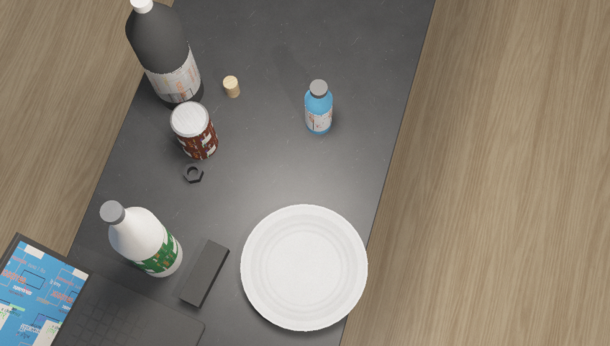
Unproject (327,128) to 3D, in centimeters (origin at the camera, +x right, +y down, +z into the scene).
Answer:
(4.2, -8.2, 122.9)

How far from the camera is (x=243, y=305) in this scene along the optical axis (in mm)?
1140

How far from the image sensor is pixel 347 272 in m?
1.146

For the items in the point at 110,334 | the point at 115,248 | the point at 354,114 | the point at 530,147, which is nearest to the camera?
the point at 115,248

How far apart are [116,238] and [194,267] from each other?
0.687 feet

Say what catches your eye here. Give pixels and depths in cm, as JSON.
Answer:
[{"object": "block", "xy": [204, 274], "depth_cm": 113.4}, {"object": "cylinder", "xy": [231, 86], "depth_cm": 122.5}]

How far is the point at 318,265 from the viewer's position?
1156 millimetres

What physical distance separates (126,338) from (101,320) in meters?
0.053

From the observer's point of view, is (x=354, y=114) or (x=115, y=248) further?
(x=354, y=114)

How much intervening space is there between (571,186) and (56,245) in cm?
152.1

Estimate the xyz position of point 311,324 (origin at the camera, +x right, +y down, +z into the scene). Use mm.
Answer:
(11, 253, 1110)

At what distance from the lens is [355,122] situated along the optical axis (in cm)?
124.4

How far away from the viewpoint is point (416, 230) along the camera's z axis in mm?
1922

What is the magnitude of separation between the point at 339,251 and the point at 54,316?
489 mm

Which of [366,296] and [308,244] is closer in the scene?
[308,244]

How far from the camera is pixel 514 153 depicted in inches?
78.41

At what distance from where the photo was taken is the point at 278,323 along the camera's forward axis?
1.108 metres

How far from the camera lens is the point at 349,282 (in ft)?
3.731
